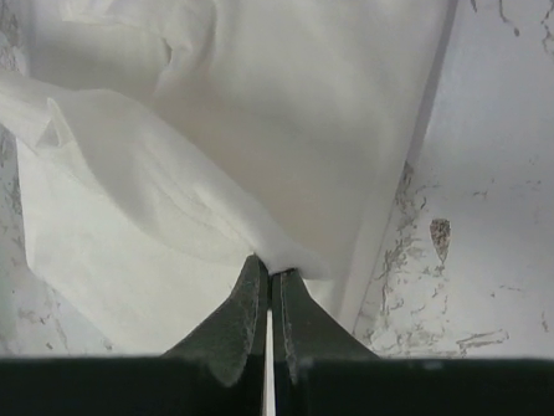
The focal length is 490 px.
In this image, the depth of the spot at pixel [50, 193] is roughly 28.5 centimeters.
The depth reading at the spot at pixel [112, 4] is 19.9 centimeters.
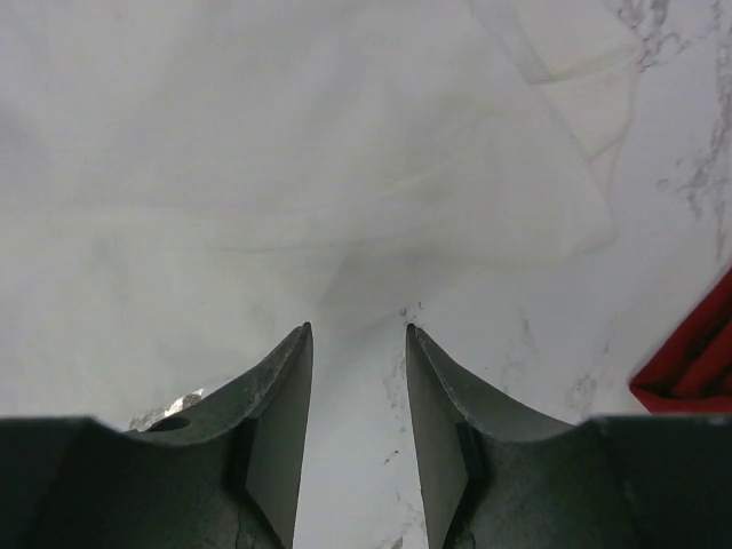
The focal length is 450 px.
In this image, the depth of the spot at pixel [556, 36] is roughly 17.5 centimeters.
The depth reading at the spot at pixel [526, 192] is 18.9 centimeters.
